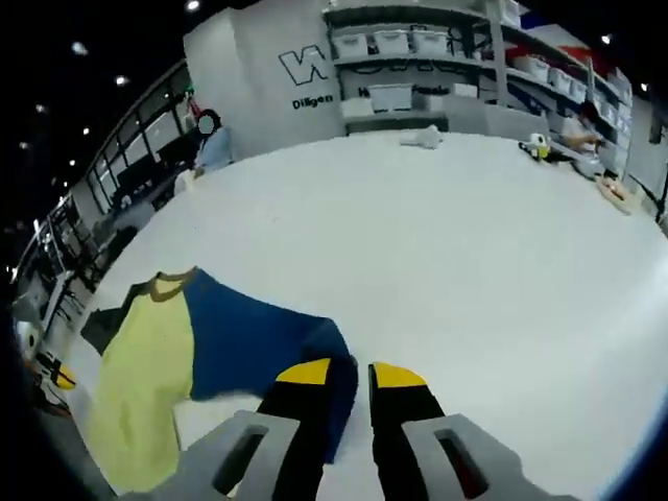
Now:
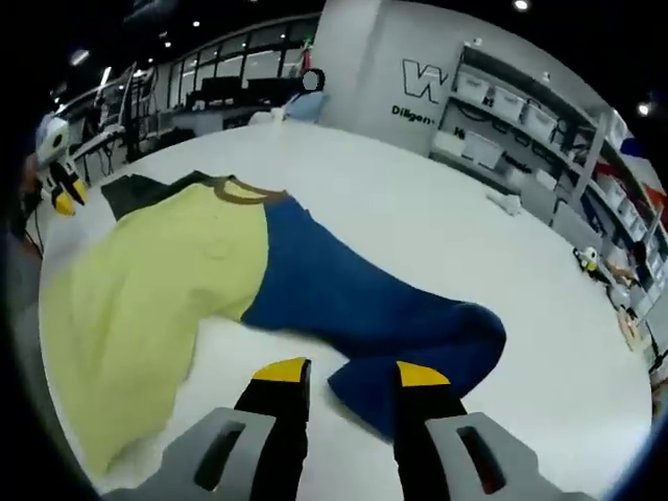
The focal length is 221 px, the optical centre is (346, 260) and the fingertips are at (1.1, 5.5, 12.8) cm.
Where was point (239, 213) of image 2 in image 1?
[170, 307]
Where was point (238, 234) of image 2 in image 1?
[172, 326]
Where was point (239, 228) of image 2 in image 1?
[172, 320]
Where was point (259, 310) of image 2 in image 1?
[199, 384]
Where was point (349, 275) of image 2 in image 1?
[258, 322]
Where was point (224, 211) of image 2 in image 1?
[161, 311]
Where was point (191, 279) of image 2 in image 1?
[157, 380]
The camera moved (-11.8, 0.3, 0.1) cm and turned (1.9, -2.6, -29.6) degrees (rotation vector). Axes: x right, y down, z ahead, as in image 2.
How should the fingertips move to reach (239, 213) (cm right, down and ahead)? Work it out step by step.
In image 1: (170, 307)
Lens distortion: too large to triangulate
Depth by eye ≈ 26.1 cm
Right of the camera ≈ -14.0 cm
Down from the camera ≈ -6.2 cm
Offset = (right, down, depth) - fingertips = (-14.0, -6.2, 26.1) - (1.1, 5.5, 12.8) = (-15.1, -11.7, 13.3) cm
Would closing now pinch that exact spot? no
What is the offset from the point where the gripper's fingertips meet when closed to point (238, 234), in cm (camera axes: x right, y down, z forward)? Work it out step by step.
In image 1: (172, 326)
Lens distortion: too large to triangulate
Depth by eye ≈ 23.1 cm
Right of the camera ≈ -12.3 cm
Down from the camera ≈ -3.0 cm
Offset = (right, down, depth) - fingertips = (-12.3, -3.0, 23.1) - (1.1, 5.5, 12.8) = (-13.4, -8.5, 10.3) cm
Would closing now pinch that exact spot? no
